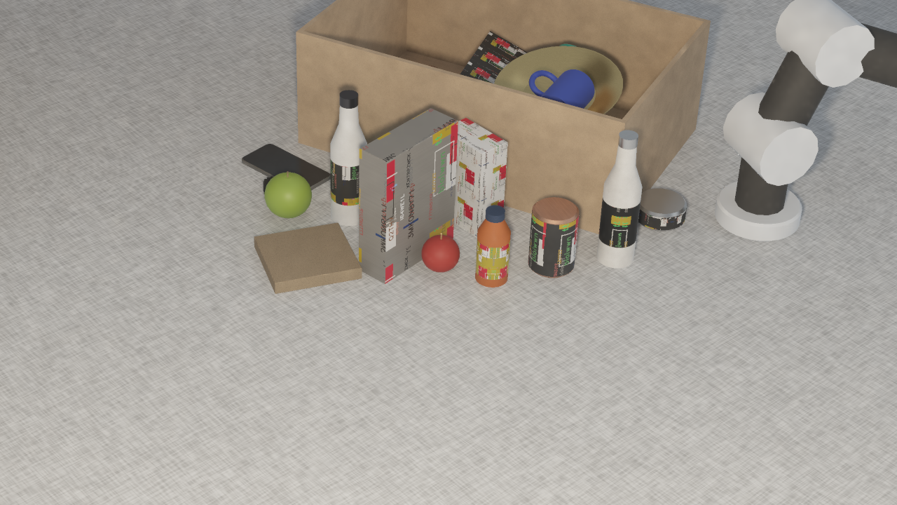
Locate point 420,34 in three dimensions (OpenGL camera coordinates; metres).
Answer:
(-0.054, 0.418, -3.231)

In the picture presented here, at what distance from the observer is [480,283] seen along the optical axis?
8.714 ft

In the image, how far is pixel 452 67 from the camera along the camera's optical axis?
3218 mm

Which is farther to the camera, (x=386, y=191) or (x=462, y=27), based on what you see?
(x=462, y=27)

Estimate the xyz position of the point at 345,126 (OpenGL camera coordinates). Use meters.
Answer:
(-0.163, 0.200, -2.684)

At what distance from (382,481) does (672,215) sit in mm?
769

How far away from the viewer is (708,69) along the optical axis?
3.254 metres

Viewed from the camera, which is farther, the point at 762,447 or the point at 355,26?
the point at 355,26

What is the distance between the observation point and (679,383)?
97.39 inches

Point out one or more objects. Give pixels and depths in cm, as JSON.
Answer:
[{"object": "bottle", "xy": [620, 206], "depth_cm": 263.7}]

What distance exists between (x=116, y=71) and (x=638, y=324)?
1175 mm

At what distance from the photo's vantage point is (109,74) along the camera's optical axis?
10.362ft

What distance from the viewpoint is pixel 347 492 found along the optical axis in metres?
2.262

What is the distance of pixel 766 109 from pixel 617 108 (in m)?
0.458

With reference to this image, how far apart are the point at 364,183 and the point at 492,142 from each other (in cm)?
24.3

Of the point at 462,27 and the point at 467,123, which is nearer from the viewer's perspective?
the point at 467,123

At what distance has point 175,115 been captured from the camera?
9.994 feet

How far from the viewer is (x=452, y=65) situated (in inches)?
126.97
